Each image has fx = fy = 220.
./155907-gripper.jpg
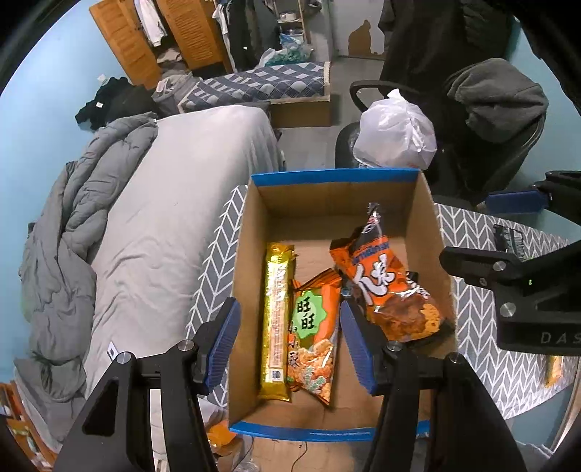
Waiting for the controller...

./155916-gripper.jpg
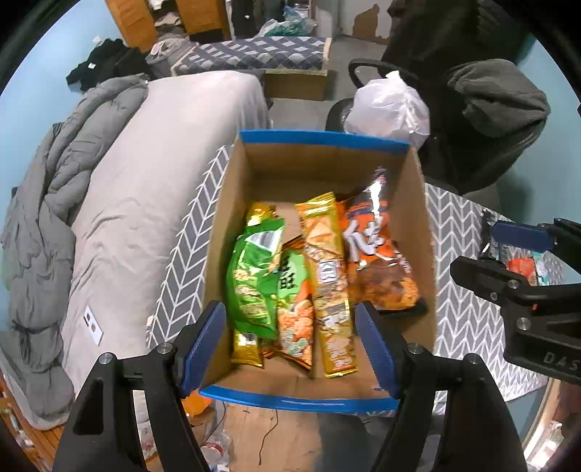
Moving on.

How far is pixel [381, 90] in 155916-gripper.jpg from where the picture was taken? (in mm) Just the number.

483

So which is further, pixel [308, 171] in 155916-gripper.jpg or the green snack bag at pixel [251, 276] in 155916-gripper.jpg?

pixel [308, 171] in 155916-gripper.jpg

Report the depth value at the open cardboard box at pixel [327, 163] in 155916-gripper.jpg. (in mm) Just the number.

299

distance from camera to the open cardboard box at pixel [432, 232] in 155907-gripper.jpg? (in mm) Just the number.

220

